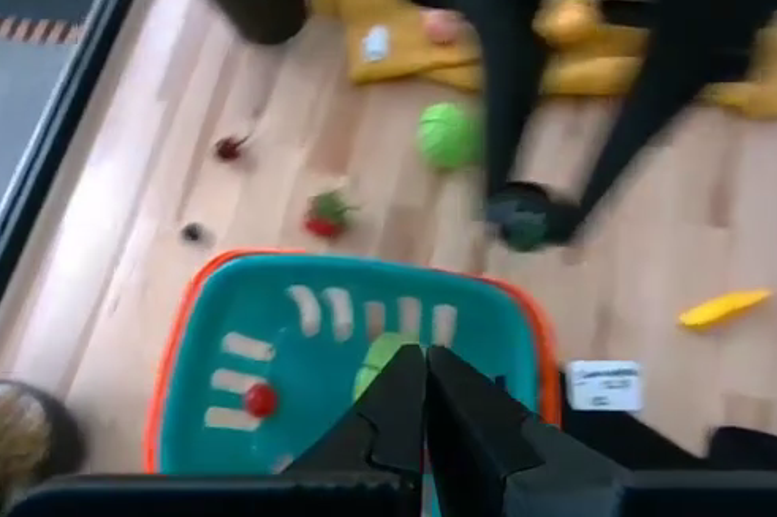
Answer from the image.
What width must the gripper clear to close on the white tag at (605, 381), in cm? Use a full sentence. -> The white tag at (605, 381) has a width of 3.5 centimetres.
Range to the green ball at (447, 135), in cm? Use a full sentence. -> From the viewpoint of this photo, the green ball at (447, 135) is 40.9 centimetres away.
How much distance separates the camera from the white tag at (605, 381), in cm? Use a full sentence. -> The distance from the camera to the white tag at (605, 381) is 37.3 centimetres.
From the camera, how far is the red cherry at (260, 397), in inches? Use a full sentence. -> Along the camera's viewing axis, the red cherry at (260, 397) is 15.0 inches out.
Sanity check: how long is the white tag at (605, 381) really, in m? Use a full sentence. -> The overall length of the white tag at (605, 381) works out to 0.053 metres.
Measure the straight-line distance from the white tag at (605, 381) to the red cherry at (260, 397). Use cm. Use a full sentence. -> The white tag at (605, 381) and the red cherry at (260, 397) are 25.4 centimetres apart.
